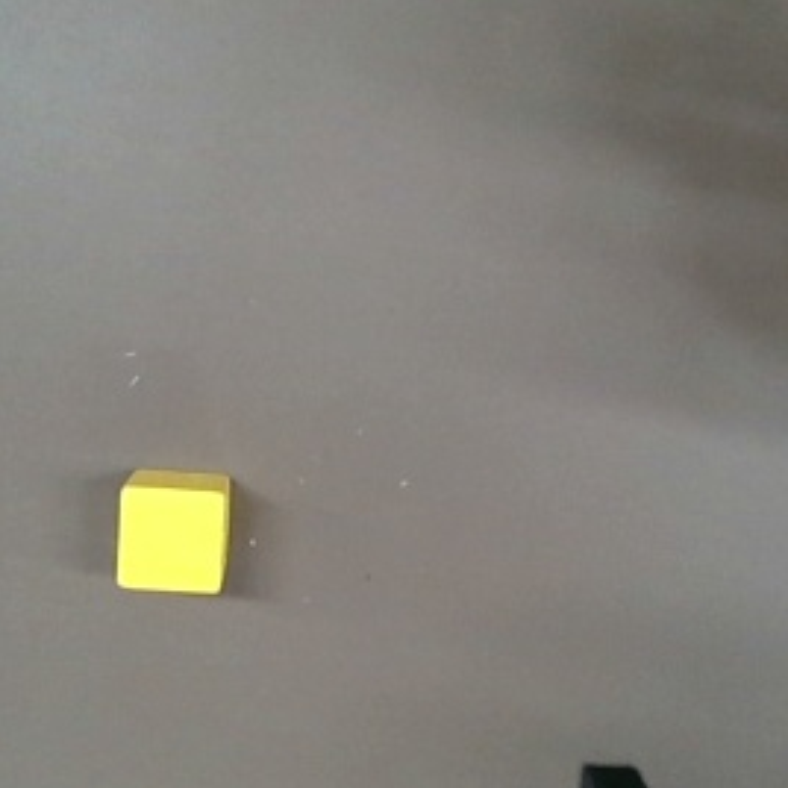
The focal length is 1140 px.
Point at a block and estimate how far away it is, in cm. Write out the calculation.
Position in the image: (172, 533)
Endpoints: (115, 528), (229, 536)
Apparent span = √((229 - 115)² + (536 - 528)²) = 114 px
Physical span ≈ 5.4 cm
Distance = focal length × physical span / apparent span = 1140 × 5.4 / 114 = 54.0 cm
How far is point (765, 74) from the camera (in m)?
0.57
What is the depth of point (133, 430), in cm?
58.3
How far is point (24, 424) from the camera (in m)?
0.58
